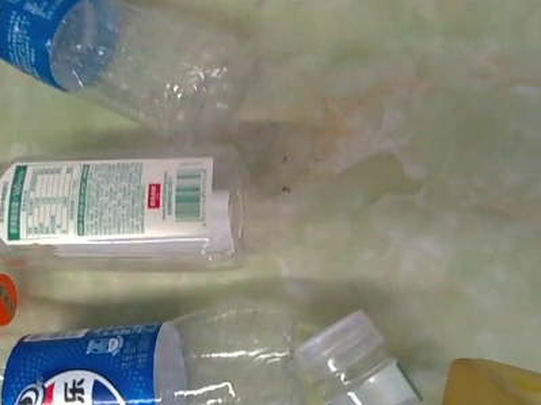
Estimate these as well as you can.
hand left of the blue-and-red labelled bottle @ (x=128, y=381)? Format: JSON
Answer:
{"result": false}
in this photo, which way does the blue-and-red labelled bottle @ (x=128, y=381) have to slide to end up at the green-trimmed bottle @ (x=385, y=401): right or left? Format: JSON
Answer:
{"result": "right"}
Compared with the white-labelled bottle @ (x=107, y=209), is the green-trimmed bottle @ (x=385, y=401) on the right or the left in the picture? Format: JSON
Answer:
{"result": "right"}
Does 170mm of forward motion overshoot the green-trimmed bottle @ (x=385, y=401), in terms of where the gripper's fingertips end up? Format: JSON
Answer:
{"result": true}
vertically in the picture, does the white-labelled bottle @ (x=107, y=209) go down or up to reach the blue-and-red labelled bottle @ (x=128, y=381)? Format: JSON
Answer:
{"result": "down"}
